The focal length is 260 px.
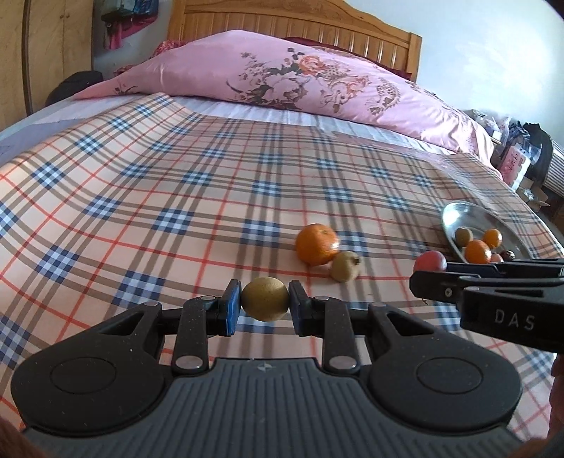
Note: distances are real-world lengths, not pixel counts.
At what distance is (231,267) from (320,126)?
1.792ft

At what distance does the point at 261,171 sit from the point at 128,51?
86.53 inches

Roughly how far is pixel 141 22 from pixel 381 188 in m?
2.283

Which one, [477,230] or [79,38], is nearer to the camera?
[477,230]

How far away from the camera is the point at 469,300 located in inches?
3.44

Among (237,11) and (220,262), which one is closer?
(220,262)

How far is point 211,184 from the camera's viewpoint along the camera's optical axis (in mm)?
351

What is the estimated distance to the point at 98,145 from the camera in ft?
1.117

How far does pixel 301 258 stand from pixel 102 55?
98.76 inches

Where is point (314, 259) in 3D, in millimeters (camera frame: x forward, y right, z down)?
(239, 43, 34)

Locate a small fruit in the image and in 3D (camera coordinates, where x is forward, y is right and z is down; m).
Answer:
(265, 298), at (0.132, -0.001, 0.039)

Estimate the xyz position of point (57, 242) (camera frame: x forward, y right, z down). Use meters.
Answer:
(0.213, -0.226, 0.021)

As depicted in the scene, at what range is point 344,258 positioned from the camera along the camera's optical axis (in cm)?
23.2

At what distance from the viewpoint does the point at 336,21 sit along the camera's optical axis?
4.778 feet

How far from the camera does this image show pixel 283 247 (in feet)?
0.882

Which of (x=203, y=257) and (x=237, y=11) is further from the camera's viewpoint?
(x=237, y=11)

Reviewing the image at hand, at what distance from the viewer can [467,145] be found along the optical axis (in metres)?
0.818

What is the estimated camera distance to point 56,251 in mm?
205
